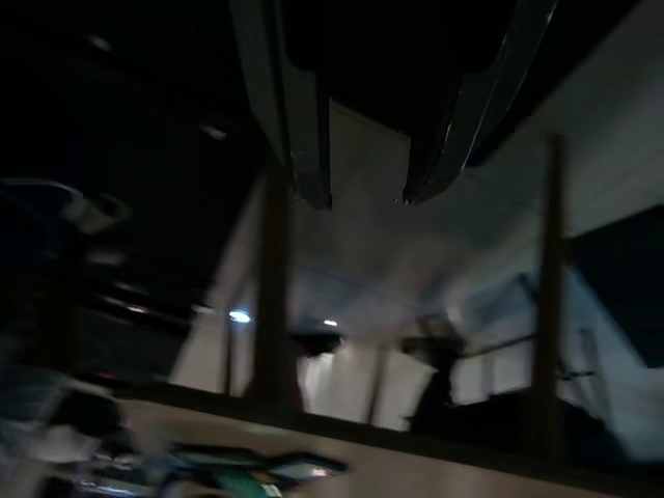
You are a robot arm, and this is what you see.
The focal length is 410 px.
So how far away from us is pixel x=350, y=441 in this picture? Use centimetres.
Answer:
About 34 centimeters
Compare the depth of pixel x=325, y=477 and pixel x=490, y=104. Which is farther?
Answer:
Pixel x=325, y=477
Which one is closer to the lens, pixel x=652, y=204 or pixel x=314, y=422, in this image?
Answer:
Pixel x=314, y=422
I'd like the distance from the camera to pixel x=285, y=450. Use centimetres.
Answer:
About 39 centimeters
